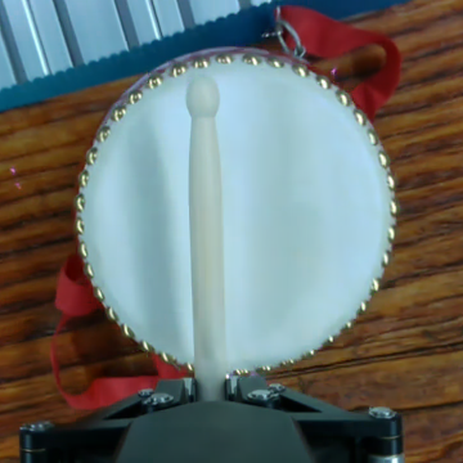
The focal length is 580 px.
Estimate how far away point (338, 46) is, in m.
0.370
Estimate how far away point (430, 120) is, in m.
0.401
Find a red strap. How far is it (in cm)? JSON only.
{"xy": [331, 39], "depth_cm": 36.6}
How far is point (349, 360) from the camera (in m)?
0.424
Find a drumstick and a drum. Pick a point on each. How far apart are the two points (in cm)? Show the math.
Drumstick: at (202, 90), depth: about 26.7 cm
Drum: at (308, 184), depth: about 29.1 cm
Gap in the image plane: about 6.6 cm
Depth gap = 29.1 - 26.7 = 2.4 cm
Distance = sqrt(gap in the image plane^2 + depth gap^2) = sqrt(6.6^2 + 2.4^2) = 7.0 cm
